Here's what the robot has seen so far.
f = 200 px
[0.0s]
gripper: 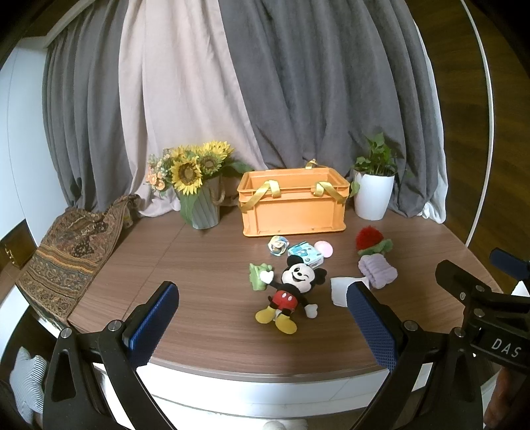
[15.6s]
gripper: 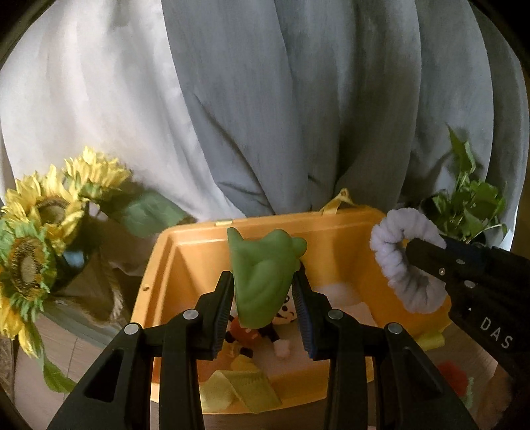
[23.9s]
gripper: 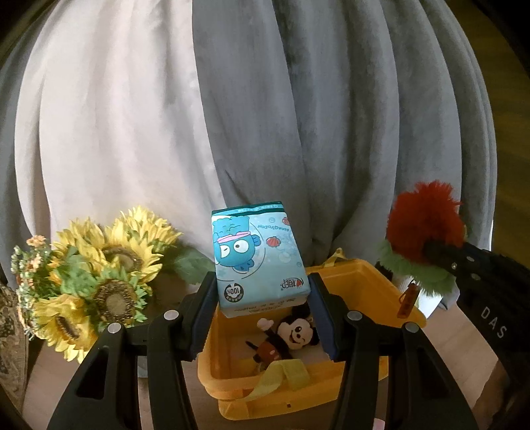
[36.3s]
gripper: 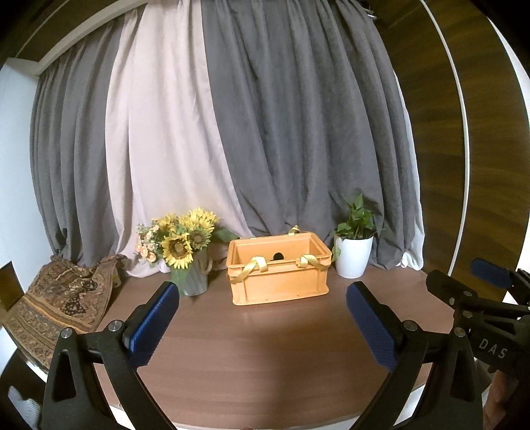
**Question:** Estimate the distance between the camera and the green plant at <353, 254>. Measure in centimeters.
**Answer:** Roughly 60.6 centimetres.

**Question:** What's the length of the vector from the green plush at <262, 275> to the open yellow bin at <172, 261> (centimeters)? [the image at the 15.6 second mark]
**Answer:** The distance is about 15.8 centimetres.

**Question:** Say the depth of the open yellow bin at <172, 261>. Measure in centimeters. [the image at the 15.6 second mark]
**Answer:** Maybe 20.5 centimetres.

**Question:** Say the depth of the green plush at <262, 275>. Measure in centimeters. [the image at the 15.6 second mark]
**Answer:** Somewhere near 8.3 centimetres.

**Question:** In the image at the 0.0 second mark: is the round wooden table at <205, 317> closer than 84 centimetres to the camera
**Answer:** Yep.

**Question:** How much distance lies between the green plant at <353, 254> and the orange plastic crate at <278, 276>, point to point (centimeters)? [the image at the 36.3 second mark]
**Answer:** Roughly 25.8 centimetres in a straight line.

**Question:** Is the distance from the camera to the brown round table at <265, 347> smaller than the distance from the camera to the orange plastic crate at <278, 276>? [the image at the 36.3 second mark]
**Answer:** Yep.

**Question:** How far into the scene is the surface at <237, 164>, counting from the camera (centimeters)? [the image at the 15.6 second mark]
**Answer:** I'd estimate 30.7 centimetres.

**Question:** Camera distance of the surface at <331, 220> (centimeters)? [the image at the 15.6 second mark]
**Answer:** 24.7 centimetres from the camera.

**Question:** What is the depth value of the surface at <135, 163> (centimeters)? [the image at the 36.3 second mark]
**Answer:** About 60.1 centimetres.

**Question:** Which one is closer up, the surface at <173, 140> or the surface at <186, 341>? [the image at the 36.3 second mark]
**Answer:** The surface at <186, 341>.

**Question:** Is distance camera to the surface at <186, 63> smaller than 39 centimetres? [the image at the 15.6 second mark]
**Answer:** Yep.

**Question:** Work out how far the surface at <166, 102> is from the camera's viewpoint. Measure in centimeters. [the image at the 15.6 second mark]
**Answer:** I'd say 22.2 centimetres.

